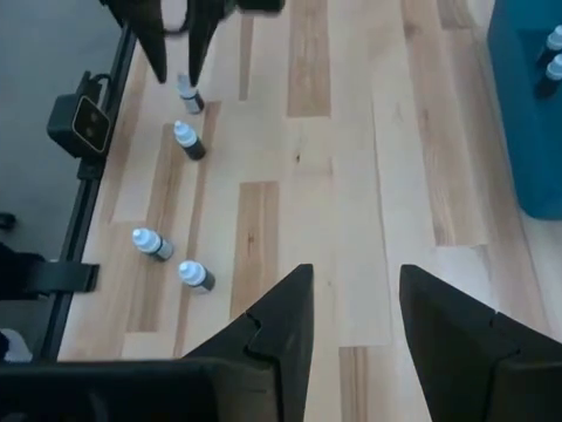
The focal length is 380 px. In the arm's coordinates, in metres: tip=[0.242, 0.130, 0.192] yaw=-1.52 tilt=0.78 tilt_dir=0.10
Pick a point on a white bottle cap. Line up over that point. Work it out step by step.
White bottle cap: at (557, 69)
Where the gripper would land: (348, 345)
Gap right in the image ≈ 0.205 m
Gap up in the image ≈ 0.242 m
Image right, in the arm's axes = (cos(yaw), sin(yaw)) = (cos(-1.52), sin(-1.52)) = (0.051, -0.999)
Image up, in the arm's axes = (-sin(yaw), cos(yaw)) = (0.999, 0.051)
Move = gap right × image right + gap up × image up = 0.205 × (0.051, -0.999) + 0.242 × (0.999, 0.051) = (0.252, -0.192) m
New position = tip + move = (0.242, 0.130) + (0.252, -0.192) = (0.494, -0.062) m
Distance to move = √(0.252² + (-0.192)²) = 0.317 m
Lined up before the move (within 0.02 m)? 0.317 ≥ 0.02, so no
